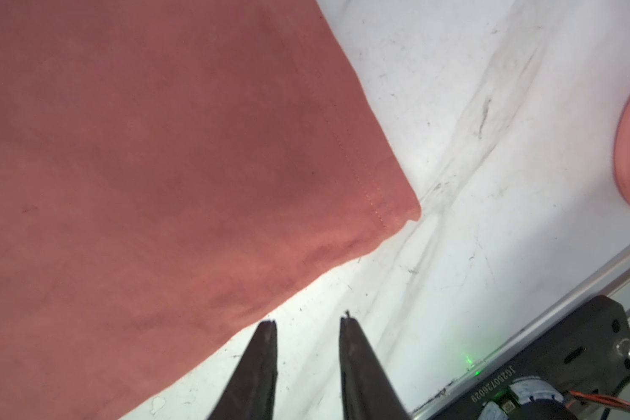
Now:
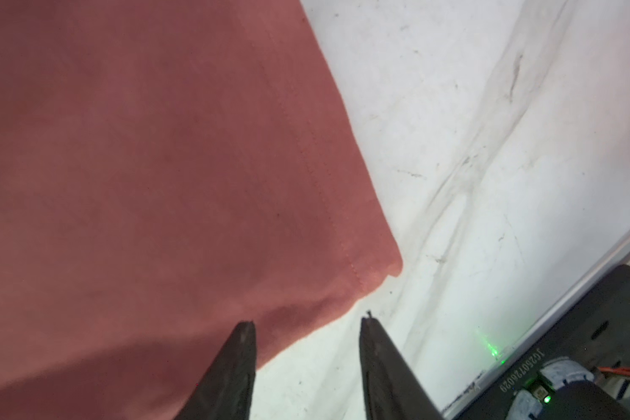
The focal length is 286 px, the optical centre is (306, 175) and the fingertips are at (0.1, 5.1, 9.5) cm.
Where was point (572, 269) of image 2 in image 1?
[546, 294]
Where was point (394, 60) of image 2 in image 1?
[374, 101]
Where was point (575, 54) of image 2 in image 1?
[543, 100]
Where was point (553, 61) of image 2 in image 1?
[521, 105]
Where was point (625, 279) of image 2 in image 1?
[599, 308]
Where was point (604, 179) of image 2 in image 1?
[578, 212]
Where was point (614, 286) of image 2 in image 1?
[589, 314]
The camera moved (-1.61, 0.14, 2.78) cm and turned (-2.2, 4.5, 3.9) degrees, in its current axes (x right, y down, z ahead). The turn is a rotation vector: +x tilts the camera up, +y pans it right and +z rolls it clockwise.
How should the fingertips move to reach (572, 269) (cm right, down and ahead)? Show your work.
In image 1: (546, 294)
Lens distortion: small
Without the rotation = (546, 294) rotated by (2.2, -4.5, -3.9) degrees = (514, 260)
Disparity in x = 514 - 572 = -58 px
Pixels from centre = 514 - 306 = 208 px
Depth = (focal length · move right - pixels from centre · move ahead) / disparity = (286 · (-1.61) - 208 · 2.78) / (-58) = (-460.46 - 578.24) / (-58) = -1038.7 / (-58) = 17.9 cm
Right of the camera ≈ 16.8 cm
Down from the camera ≈ 5.5 cm
Offset = (right, down, depth) - fingertips = (16.8, 5.5, 17.9) - (0.1, 5.1, 9.5) = (16.7, 0.4, 8.4) cm
Between the fingers? no
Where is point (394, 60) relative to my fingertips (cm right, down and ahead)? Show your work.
In image 1: (374, 101)
Lens distortion: small
Without the rotation = (374, 101) rotated by (2.2, -4.5, -3.9) degrees = (346, 87)
Disparity in x = 346 - 394 = -48 px
Pixels from centre = 346 - 306 = 40 px
Depth = (focal length · move right - pixels from centre · move ahead) / disparity = (286 · (-1.61) - 40 · 2.78) / (-48) = (-460.46 - 111.2) / (-48) = -571.66 / (-48) = 11.9 cm
Right of the camera ≈ 3.7 cm
Down from the camera ≈ -4.5 cm
Offset = (right, down, depth) - fingertips = (3.7, -4.5, 11.9) - (0.1, 5.1, 9.5) = (3.6, -9.6, 2.4) cm
Between the fingers? no
